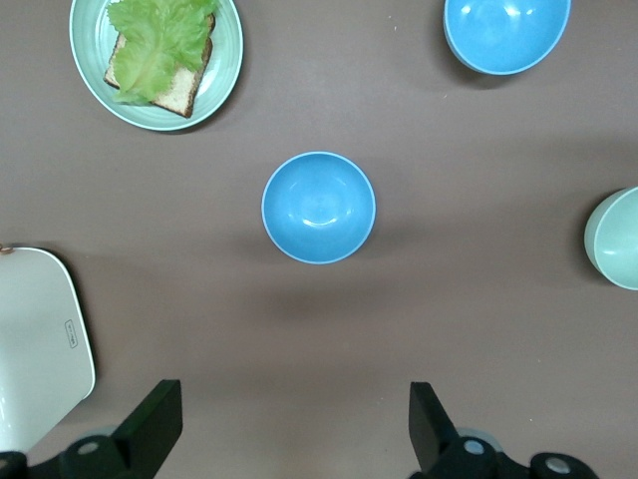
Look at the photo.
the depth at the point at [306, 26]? Its depth is about 46.2 cm.
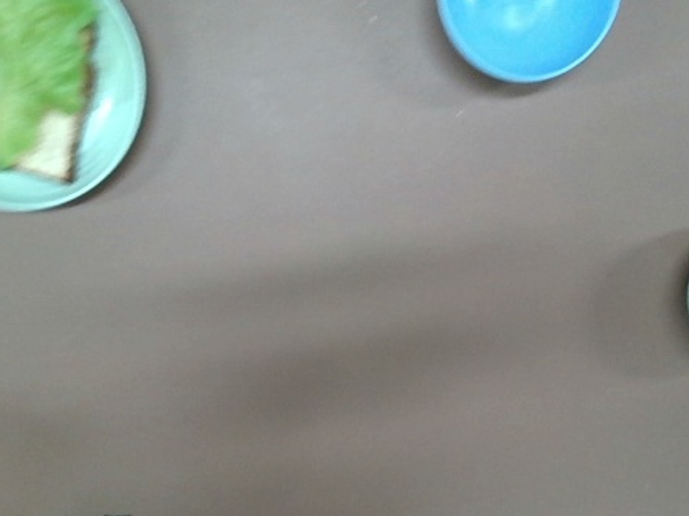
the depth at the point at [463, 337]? Its depth is about 53.9 cm.
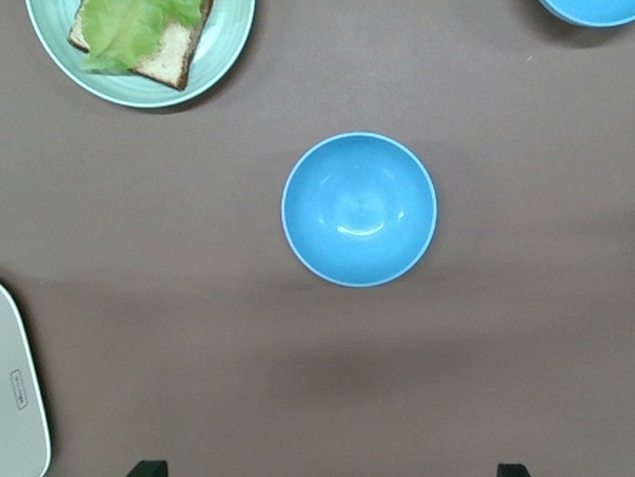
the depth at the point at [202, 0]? Its depth is about 49.8 cm.
